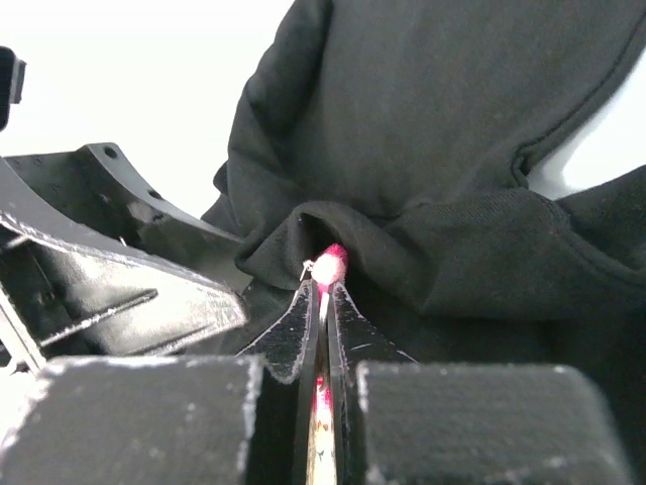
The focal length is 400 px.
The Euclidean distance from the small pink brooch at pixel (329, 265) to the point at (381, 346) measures 55 mm.
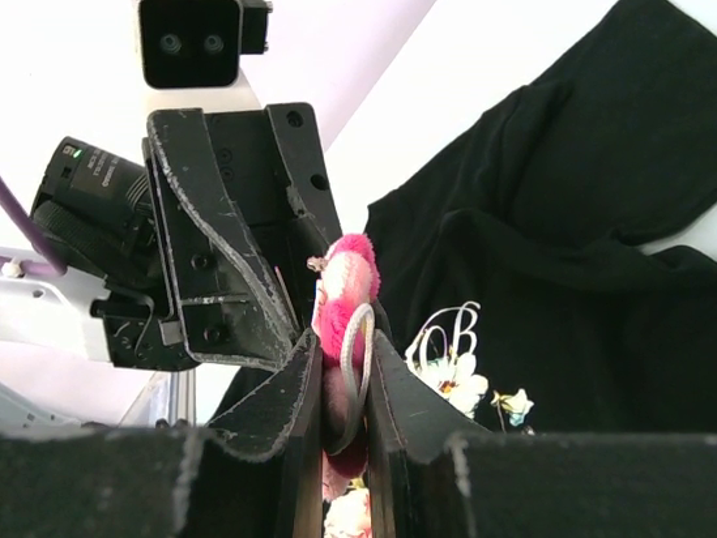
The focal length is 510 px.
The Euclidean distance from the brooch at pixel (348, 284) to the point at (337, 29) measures 607 mm.
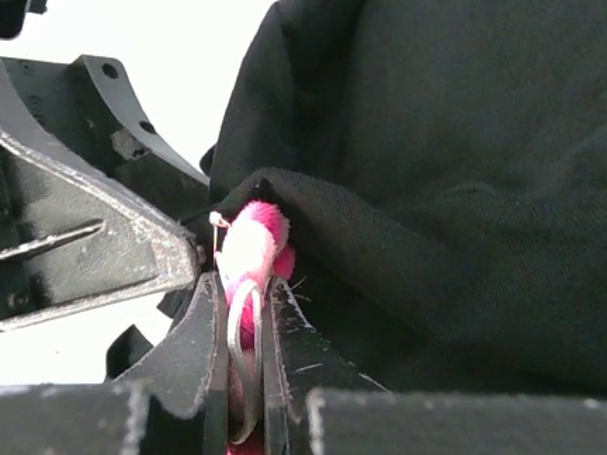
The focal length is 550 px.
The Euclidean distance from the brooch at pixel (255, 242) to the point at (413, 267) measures 37 mm.
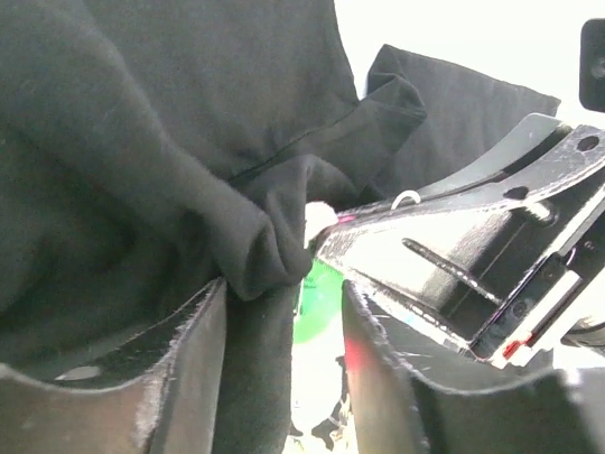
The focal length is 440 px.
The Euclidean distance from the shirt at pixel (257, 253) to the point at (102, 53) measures 71 mm.
